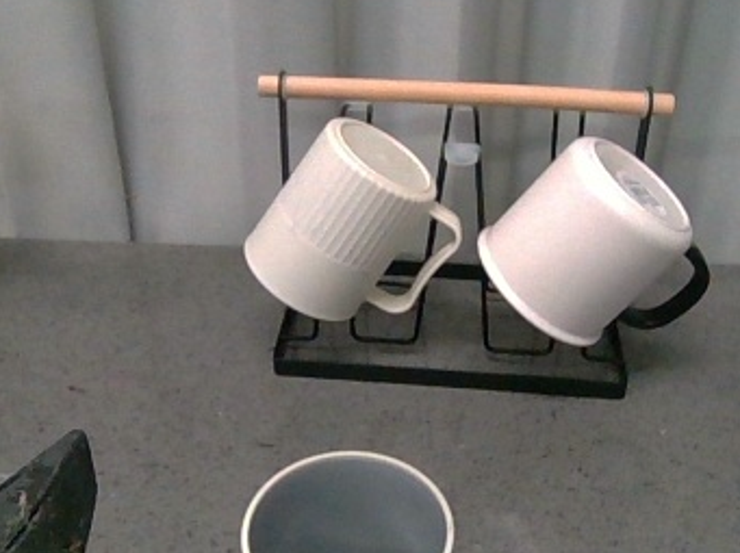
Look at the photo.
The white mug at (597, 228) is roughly 0.110m across.
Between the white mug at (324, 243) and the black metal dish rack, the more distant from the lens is the black metal dish rack.
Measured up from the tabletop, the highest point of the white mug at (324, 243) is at 0.162m.
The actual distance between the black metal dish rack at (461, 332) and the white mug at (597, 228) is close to 0.166m.
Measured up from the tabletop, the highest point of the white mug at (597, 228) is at 0.161m.
